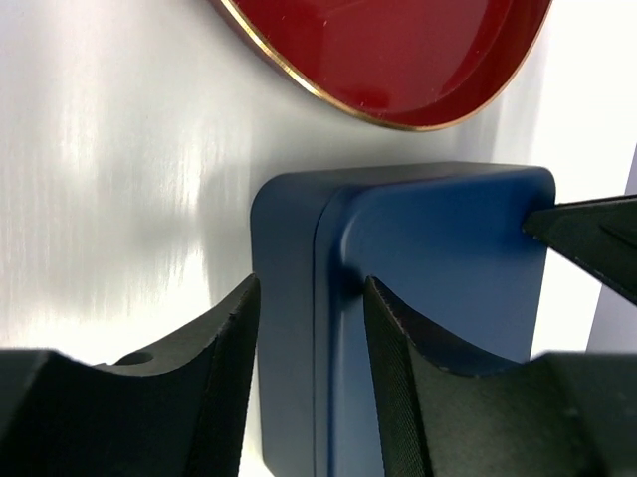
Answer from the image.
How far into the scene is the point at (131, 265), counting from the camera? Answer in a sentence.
The distance between the camera and the point at (131, 265) comes out to 15.9 centimetres.
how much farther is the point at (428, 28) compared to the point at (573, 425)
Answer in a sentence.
Measured from the camera, the point at (428, 28) sits behind the point at (573, 425) by 19.4 centimetres.
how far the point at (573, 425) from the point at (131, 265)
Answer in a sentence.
The real-world distance between the point at (573, 425) and the point at (131, 265) is approximately 15.9 centimetres.
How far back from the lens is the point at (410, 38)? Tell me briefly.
The depth at the point at (410, 38) is 22.2 centimetres.
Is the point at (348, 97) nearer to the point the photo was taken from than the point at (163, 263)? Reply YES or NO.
NO
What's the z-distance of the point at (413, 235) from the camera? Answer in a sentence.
Looking through the camera, the point at (413, 235) is about 16.3 centimetres away.
